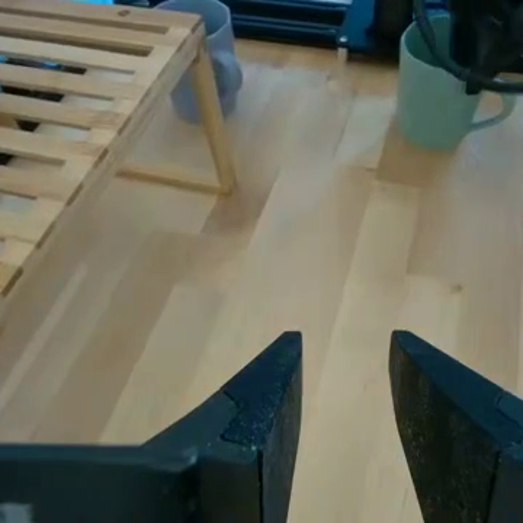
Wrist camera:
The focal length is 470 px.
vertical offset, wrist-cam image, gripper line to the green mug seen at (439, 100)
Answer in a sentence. In the gripper frame, the vertical correction needed to align with the green mug seen at (439, 100) is 0.051 meters up.
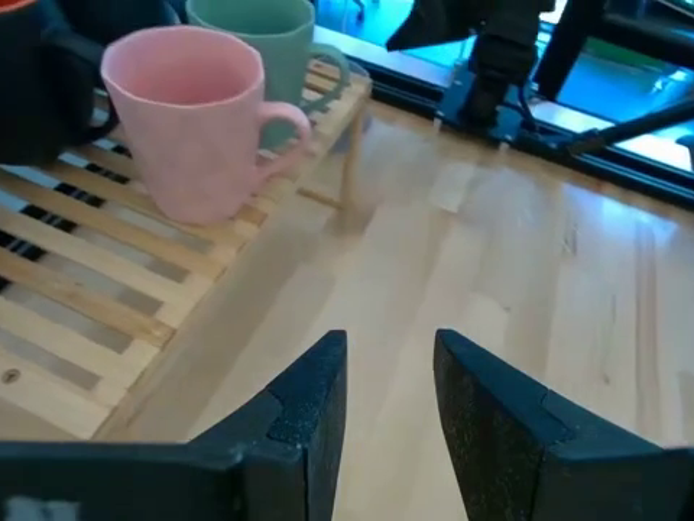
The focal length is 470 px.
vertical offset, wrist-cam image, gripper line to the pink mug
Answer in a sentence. In the gripper frame, the vertical correction needed to align with the pink mug is 0.041 meters up.
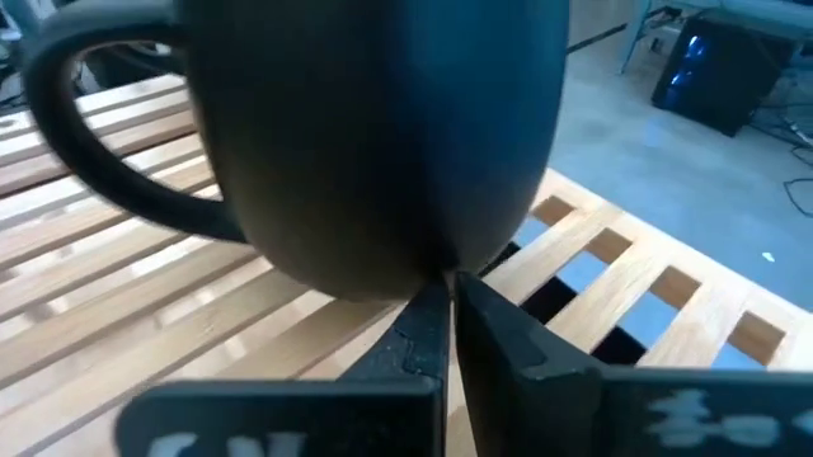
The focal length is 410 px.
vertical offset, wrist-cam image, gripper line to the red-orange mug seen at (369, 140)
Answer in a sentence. In the gripper frame, the vertical correction needed to align with the red-orange mug seen at (369, 140) is 0.043 meters up.
